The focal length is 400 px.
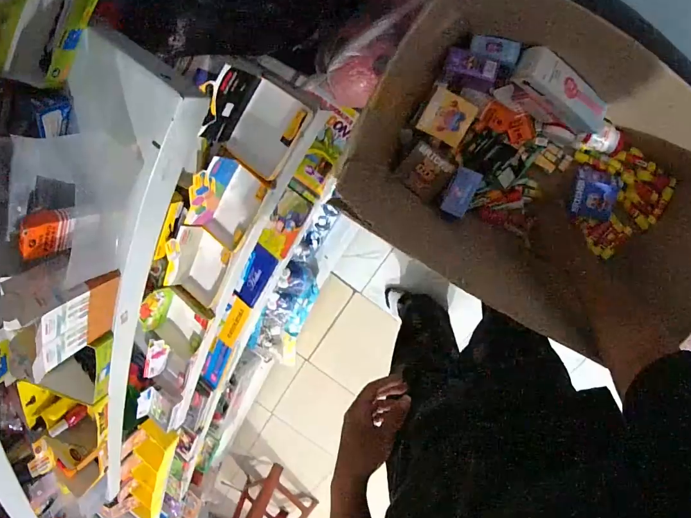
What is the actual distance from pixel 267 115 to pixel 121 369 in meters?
0.44

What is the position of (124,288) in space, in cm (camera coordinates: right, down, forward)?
(-26.4, 2.5, 41.6)

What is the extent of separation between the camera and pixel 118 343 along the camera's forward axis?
456mm

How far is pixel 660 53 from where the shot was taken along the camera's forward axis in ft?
1.19

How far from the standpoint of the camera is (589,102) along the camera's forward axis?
1.646 feet

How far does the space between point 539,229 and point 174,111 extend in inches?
24.32

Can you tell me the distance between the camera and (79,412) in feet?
1.78

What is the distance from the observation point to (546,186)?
2.131 ft

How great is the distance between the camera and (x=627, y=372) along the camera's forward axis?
1.106ft

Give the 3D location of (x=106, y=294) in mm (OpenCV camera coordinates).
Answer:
(-279, 30, 396)

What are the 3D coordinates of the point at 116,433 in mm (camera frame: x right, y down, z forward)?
(-429, 284, 573)

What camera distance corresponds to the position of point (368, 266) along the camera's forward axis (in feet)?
4.57

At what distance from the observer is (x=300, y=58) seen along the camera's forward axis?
81.3 cm

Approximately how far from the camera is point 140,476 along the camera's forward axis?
110.6 cm

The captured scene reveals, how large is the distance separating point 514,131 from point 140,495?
63.27 inches

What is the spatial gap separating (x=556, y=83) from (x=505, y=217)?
0.27 m

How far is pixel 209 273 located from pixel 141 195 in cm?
40.1
